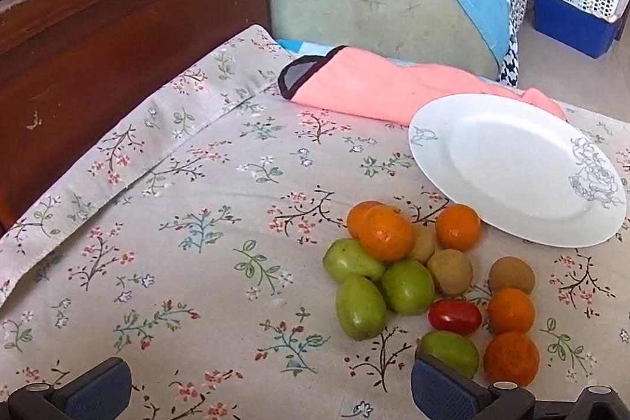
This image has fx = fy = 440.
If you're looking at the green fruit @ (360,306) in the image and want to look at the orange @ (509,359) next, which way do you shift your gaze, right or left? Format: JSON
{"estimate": "right"}
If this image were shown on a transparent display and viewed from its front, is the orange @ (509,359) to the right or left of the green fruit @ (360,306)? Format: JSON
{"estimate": "right"}
